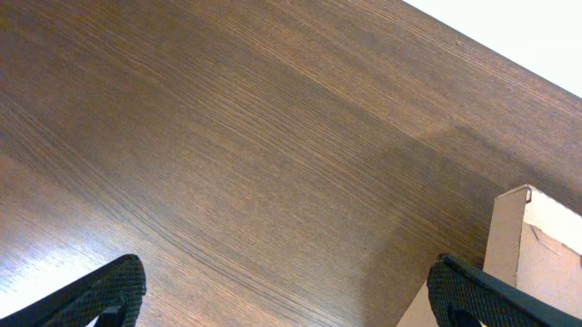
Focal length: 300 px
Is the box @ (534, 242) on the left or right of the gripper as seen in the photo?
right
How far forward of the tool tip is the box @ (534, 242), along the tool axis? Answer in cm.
roughly 17.9 cm
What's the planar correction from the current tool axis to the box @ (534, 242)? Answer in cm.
26.4 cm right, 14.4 cm down
